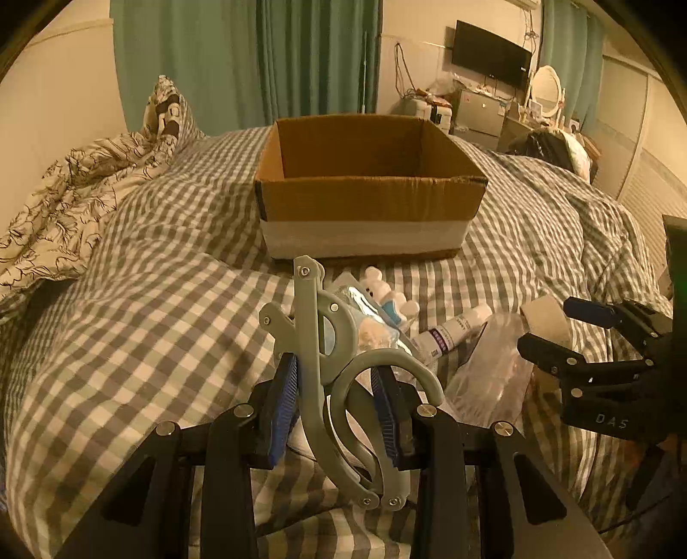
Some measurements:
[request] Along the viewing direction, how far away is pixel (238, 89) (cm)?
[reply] 120.1 centimeters
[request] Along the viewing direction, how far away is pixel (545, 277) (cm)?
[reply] 27.3 centimeters
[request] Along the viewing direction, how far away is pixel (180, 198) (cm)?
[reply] 31.3 centimeters
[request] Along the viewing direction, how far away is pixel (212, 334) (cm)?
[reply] 15.9 centimeters
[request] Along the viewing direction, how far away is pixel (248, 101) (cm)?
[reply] 138.7 centimeters
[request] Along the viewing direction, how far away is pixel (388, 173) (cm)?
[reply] 37.3 centimeters
